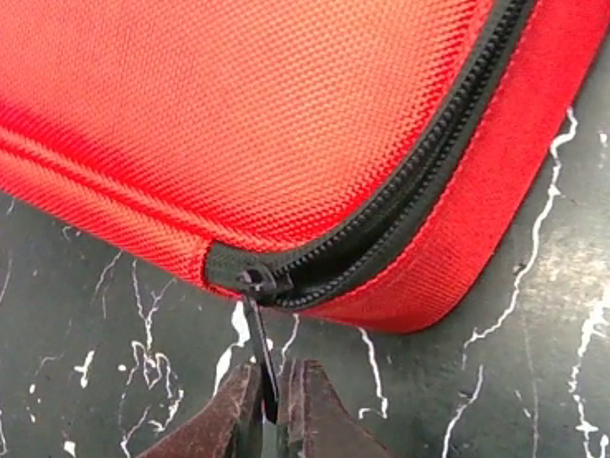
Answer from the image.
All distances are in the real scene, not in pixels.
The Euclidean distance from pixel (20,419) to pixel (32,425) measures 0.008 metres.
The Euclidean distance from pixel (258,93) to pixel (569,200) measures 0.113 metres.
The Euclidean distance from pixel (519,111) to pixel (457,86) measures 0.036 metres.
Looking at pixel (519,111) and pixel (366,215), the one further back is pixel (519,111).
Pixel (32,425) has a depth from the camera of 0.281 metres.
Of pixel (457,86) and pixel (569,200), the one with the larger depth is pixel (569,200).
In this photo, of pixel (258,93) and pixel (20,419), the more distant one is pixel (20,419).
